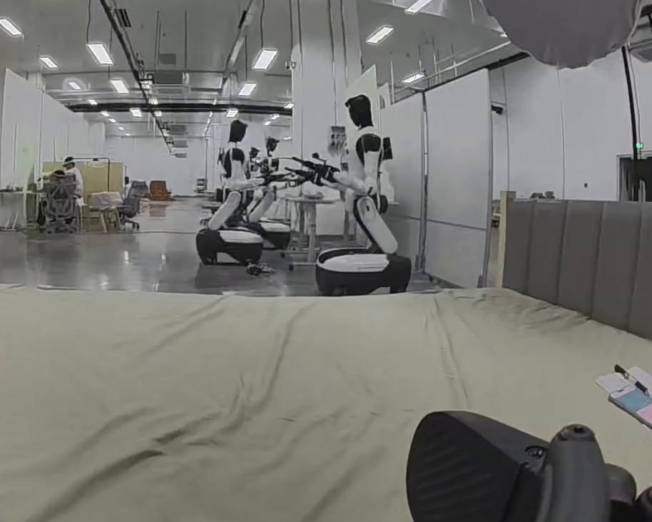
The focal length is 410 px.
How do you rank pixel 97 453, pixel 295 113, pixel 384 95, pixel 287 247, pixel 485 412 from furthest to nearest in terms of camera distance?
pixel 295 113
pixel 287 247
pixel 384 95
pixel 485 412
pixel 97 453

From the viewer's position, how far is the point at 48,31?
629.0cm

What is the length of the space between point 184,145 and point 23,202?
356.6cm

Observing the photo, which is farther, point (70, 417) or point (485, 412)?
point (485, 412)

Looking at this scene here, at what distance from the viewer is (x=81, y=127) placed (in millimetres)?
7109

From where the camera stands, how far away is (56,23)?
20.442ft

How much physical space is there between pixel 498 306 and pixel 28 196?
7698 millimetres

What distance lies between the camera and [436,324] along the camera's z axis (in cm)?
115.0

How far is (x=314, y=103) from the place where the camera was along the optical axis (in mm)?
6506

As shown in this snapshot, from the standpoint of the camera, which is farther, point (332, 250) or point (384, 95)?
point (384, 95)

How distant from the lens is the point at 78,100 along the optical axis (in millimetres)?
7095

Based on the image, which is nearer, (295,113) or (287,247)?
(287,247)

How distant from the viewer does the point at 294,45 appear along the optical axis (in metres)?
6.410

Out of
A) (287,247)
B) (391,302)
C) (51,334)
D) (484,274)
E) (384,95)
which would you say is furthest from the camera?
(287,247)

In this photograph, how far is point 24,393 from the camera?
50.3 cm

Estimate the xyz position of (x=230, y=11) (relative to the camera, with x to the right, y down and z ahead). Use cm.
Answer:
(-173.0, -533.6, 743.3)

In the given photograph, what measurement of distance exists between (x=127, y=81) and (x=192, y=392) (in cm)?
909.5

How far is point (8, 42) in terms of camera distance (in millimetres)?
5938

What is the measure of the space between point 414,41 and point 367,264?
8.116m

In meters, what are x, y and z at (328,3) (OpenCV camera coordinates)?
(0.340, -4.423, 6.259)

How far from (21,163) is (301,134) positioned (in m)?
5.442

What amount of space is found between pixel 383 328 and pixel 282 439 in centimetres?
59.8

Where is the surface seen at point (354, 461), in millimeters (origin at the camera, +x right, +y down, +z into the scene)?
(54, 263, 508)
